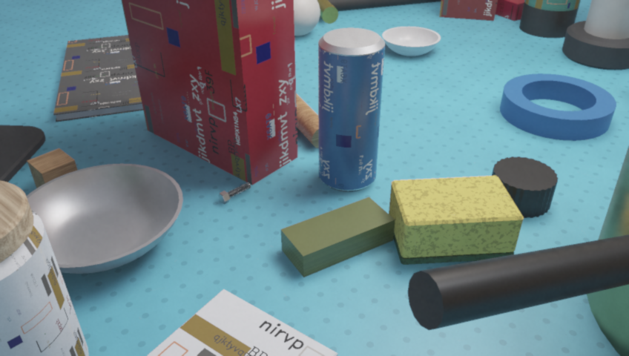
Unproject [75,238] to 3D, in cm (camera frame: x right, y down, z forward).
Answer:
(-18.9, 4.8, 43.7)

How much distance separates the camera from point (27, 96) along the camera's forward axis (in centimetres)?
65.9

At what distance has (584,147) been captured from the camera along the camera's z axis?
1.817 ft

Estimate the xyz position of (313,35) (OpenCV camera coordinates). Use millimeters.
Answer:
(-2, -212, 825)

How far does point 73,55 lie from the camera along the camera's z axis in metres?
0.74

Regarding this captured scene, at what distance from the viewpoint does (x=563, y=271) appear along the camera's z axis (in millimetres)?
221

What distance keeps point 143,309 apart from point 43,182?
0.571 feet

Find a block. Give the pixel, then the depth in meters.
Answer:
(337, 236), 0.411 meters

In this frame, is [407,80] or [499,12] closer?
[407,80]

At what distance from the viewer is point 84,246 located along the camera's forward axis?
1.408ft

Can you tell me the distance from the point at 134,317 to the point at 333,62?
0.769 ft

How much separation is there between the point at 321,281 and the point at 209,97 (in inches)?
7.66

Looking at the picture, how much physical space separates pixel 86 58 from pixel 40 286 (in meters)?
0.52

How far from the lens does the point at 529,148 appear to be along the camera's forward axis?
0.55 meters

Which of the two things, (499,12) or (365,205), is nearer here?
(365,205)

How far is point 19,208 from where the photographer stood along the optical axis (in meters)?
0.27

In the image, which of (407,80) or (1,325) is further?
(407,80)

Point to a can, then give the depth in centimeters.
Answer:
[349,107], 44.2 centimeters

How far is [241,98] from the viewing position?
45.6cm
